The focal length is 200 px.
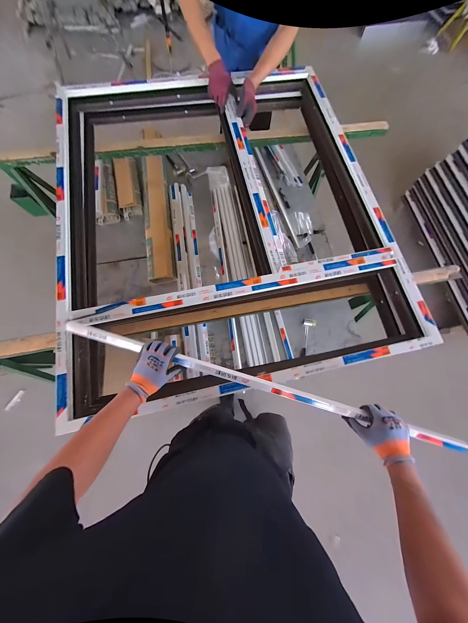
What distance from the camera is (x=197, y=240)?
3.458 ft

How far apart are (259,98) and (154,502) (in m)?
1.642

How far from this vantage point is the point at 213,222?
1.080m

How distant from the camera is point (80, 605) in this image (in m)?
0.329

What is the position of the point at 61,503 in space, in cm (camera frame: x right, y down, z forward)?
(-23.0, 25.7, 26.4)

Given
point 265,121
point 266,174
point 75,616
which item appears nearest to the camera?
point 75,616

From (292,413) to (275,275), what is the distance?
0.822 meters

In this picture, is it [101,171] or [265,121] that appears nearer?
[101,171]

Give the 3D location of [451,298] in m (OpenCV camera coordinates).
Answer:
(1.803, -0.106, 1.636)

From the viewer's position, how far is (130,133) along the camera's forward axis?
1175 millimetres

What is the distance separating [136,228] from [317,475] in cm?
157.6

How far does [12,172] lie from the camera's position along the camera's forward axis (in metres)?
0.985

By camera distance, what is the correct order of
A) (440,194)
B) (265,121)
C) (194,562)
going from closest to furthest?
(194,562) → (265,121) → (440,194)

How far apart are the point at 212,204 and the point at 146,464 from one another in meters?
1.174

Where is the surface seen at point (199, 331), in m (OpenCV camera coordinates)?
(-0.155, 0.092, 0.889)

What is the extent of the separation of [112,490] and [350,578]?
866 millimetres

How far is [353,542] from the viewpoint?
73.6 centimetres

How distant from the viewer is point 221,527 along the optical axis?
0.457m

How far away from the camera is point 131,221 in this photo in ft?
3.650

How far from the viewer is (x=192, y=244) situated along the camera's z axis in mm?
1028

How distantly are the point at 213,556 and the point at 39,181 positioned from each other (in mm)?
1780

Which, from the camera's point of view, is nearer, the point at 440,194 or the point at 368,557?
the point at 368,557

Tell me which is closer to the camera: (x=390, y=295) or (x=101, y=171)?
(x=390, y=295)
